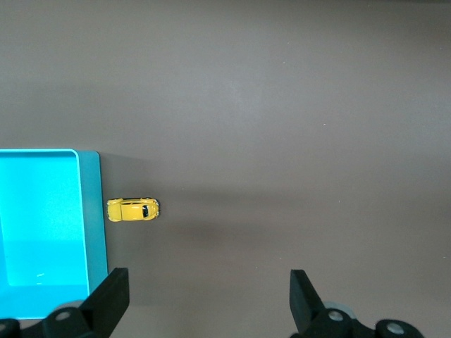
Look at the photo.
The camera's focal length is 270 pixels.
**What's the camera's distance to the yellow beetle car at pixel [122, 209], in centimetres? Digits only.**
55.7

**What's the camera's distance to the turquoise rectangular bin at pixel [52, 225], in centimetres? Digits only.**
59.4

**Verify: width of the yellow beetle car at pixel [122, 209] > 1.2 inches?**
yes

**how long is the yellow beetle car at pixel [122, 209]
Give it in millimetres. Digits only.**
106

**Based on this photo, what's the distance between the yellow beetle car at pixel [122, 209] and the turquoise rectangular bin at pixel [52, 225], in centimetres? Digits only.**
17.9

